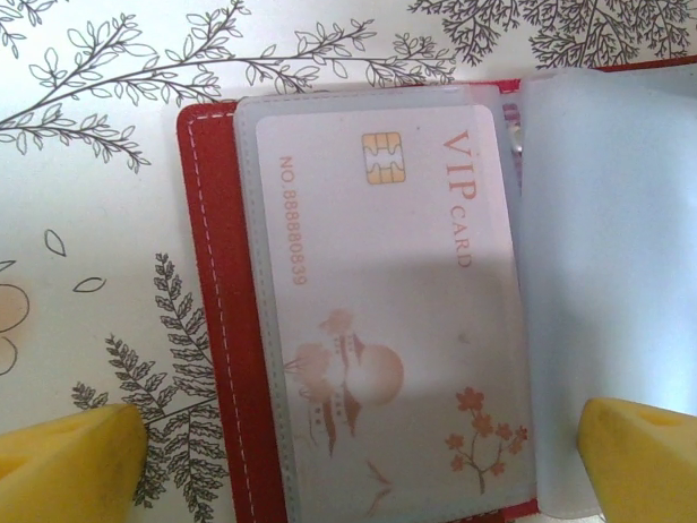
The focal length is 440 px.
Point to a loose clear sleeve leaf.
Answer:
(610, 271)

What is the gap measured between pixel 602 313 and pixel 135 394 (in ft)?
0.35

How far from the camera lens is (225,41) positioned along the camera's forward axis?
0.352 feet

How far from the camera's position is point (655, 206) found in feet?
0.33

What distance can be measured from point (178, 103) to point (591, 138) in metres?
0.10

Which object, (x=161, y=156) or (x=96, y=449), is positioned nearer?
(x=96, y=449)

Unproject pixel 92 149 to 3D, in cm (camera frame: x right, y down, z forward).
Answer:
(-5.9, -2.6, 10.2)

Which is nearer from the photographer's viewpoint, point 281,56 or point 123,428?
point 123,428

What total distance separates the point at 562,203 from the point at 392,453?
0.07m

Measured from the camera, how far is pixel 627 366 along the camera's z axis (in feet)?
0.32

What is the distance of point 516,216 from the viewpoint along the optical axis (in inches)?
4.00

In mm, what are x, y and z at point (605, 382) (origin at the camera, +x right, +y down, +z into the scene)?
(58, 27, 98)

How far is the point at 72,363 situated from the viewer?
0.10 metres

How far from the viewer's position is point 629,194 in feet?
0.32

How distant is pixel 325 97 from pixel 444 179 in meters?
0.03

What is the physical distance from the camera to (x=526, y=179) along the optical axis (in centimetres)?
10.2

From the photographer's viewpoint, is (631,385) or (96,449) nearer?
(96,449)

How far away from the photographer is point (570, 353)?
9.7 cm
